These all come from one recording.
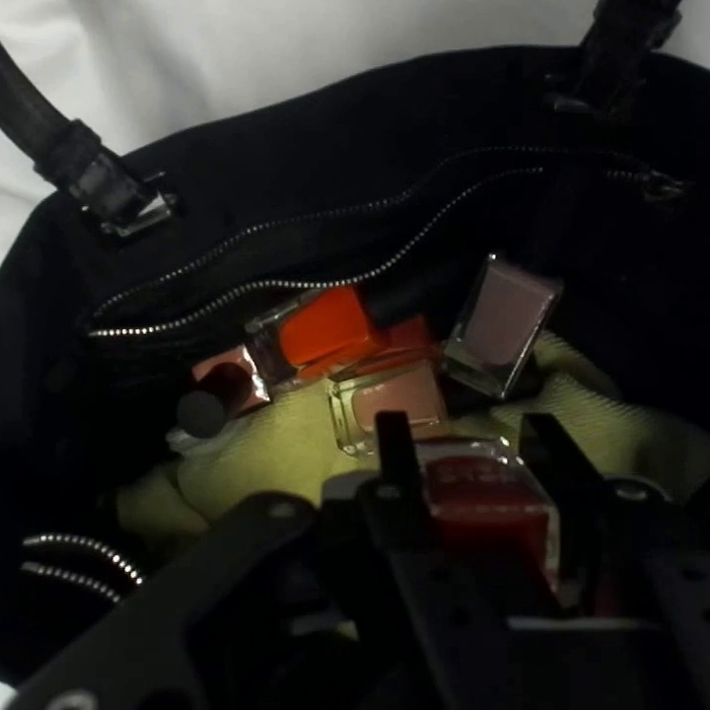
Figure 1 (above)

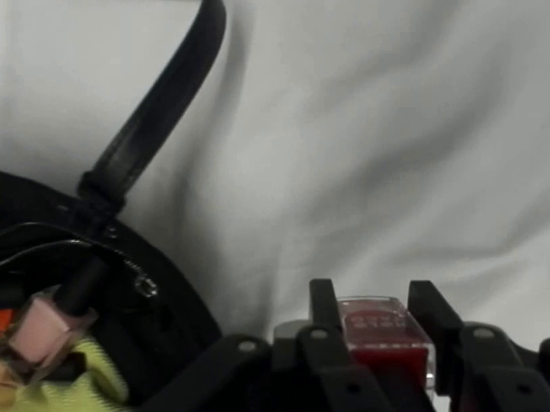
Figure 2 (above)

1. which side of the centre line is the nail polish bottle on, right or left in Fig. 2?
left
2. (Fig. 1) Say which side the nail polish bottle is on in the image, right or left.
right
